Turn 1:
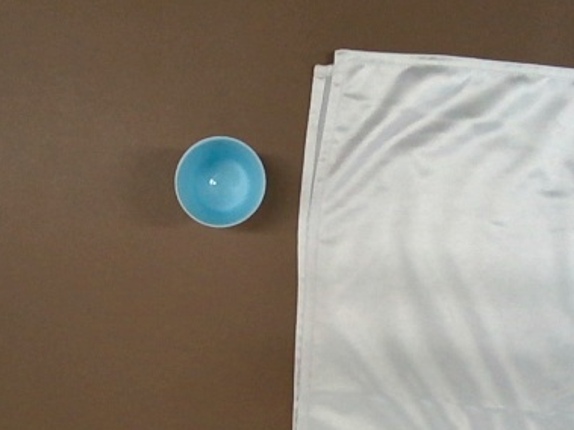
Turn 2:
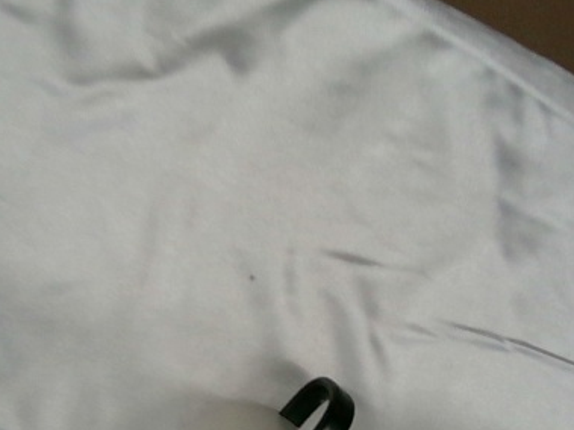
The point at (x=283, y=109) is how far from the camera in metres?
0.365 meters
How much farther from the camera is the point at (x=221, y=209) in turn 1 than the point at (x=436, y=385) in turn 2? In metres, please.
0.194 meters
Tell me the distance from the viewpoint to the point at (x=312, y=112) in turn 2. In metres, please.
0.369 meters
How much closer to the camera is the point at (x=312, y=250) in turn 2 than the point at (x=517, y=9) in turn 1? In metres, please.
0.238 meters
